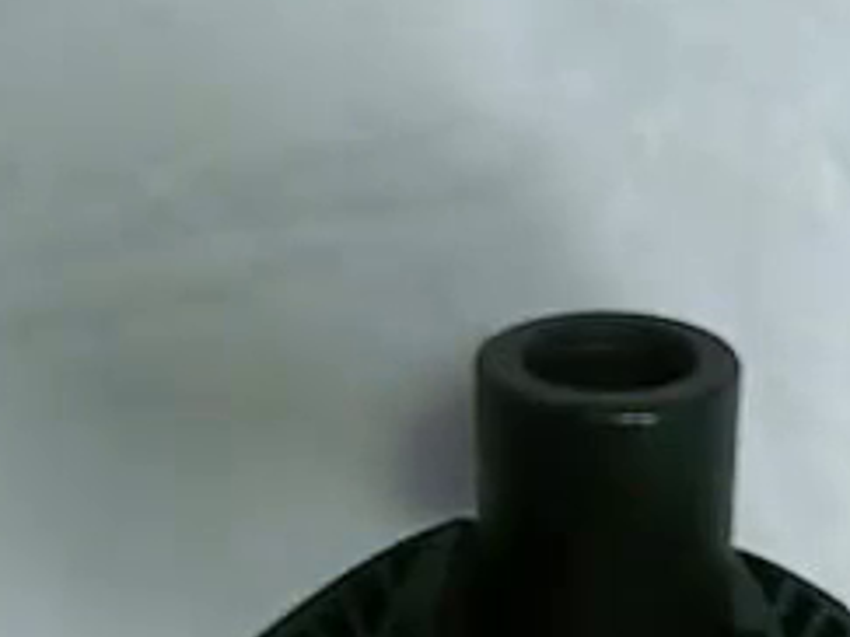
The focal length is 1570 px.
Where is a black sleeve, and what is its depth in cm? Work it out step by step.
Position in the image: (606, 540)
Endpoints: (477, 577), (743, 577)
Span in the image = 743 - 477 = 266 px
True span: about 2.1 cm
Depth = focal length * true span / span in the image = 1570 * 2.1 / 266 = 12.4 cm
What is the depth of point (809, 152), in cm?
12.5
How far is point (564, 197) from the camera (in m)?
0.127
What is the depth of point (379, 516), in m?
0.141
